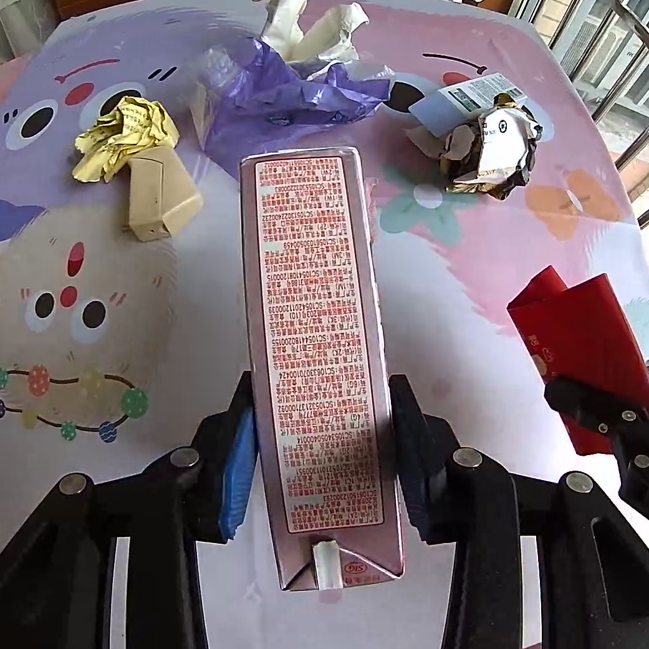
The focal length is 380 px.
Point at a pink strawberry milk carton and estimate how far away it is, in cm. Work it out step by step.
Position in the image: (313, 326)
Edges: (252, 375), (385, 363)
Apparent size = sqrt((385 - 252)**2 + (375 - 363)**2) = 134 px
Actual size ~ 3.9 cm
Distance = focal length * actual size / apparent size = 380 * 3.9 / 134 = 11.1 cm
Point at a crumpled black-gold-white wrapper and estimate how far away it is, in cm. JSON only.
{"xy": [490, 152], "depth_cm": 20.1}
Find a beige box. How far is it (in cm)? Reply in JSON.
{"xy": [158, 194], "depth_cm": 21.4}
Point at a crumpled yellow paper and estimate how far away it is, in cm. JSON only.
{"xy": [126, 135], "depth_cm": 21.3}
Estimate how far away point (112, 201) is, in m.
0.240
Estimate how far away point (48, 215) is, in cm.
23.4
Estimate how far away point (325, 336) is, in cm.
11.1
